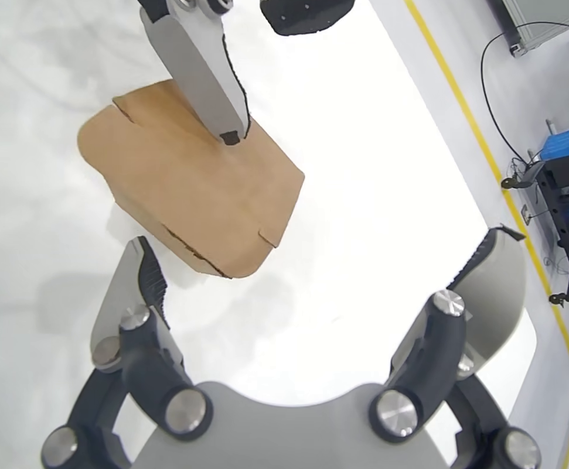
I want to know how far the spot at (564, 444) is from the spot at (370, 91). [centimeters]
307.3 cm
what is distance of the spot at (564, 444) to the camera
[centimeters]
186.5 cm
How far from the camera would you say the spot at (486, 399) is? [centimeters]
7.7 cm
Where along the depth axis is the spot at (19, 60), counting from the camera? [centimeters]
18.5 cm
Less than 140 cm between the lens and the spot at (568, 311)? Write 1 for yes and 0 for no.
0
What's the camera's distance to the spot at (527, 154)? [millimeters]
2042 mm
